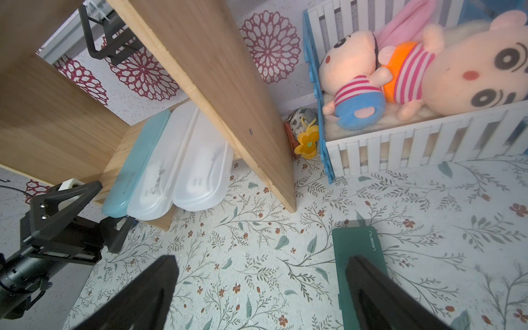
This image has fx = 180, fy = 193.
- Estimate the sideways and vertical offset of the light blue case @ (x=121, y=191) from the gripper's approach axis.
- 9.0 inches left; 3.4 inches down
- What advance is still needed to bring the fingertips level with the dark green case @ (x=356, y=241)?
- 6.1 inches
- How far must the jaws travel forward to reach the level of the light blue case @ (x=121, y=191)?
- 7.1 inches
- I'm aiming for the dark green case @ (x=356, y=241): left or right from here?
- Right
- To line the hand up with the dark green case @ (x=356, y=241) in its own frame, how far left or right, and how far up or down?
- 6.0 inches right; 6.1 inches down
